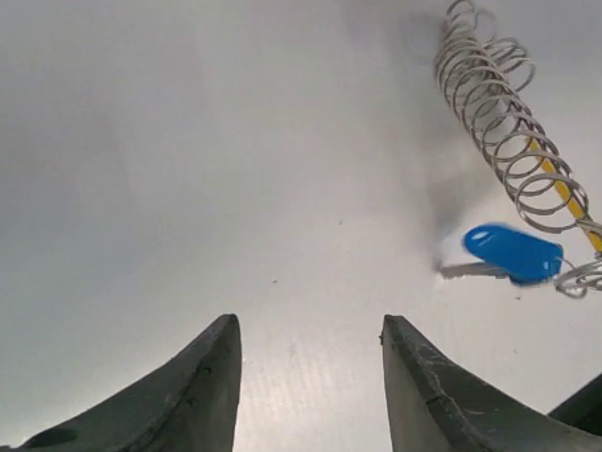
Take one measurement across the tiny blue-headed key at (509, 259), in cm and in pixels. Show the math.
Physical size ≈ 2.0 cm
Opposite edges: (504, 274), (520, 232)
Apparent size = √((520 - 504)² + (274 - 232)²) = 45 px
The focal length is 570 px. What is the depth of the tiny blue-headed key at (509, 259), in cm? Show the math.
Distance from the camera = focal length · physical size / apparent size = 570 · 2.0 / 45 = 25.3 cm
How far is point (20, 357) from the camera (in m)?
0.16
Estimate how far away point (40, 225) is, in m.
0.17
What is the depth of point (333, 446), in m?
0.23
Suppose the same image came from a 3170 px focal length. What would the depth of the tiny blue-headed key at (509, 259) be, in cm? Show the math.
Distance from the camera = focal length · physical size / apparent size = 3170 · 2.0 / 45 = 140.9 cm
